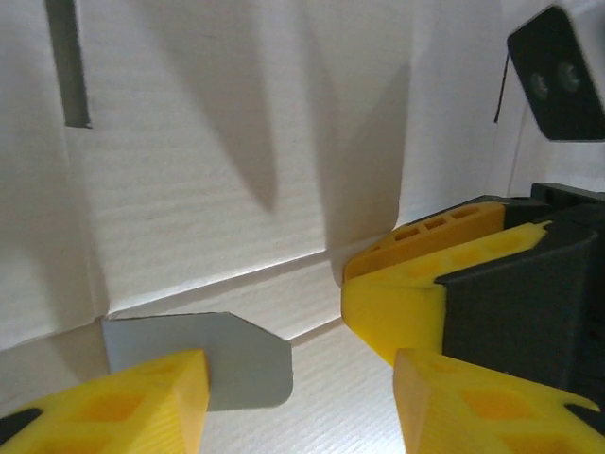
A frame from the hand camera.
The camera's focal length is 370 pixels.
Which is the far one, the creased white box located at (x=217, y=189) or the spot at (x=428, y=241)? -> The spot at (x=428, y=241)
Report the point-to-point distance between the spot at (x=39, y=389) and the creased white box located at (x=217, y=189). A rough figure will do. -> 6 centimeters
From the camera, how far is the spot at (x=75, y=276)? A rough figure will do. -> 9 centimeters
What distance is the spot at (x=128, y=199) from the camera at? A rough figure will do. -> 9 centimeters
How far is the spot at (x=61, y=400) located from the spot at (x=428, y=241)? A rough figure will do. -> 12 centimeters
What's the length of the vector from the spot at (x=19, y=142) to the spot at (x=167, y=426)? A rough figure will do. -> 6 centimeters
